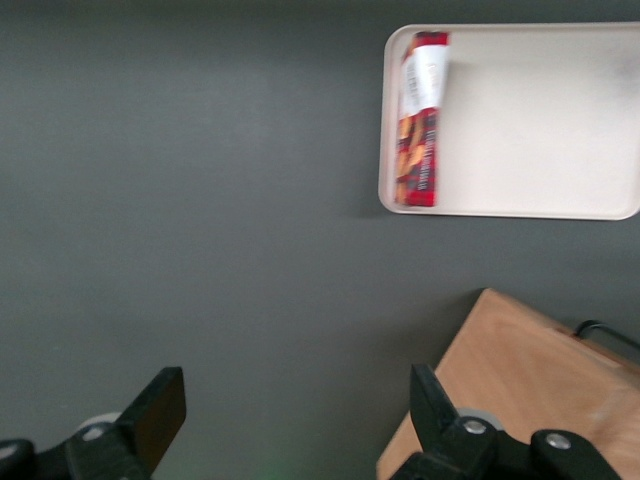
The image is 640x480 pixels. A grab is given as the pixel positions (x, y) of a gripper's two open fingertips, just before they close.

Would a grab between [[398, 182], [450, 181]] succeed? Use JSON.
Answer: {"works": false, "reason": "off_balance"}

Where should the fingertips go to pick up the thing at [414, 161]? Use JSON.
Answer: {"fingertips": [[397, 101], [457, 101]]}

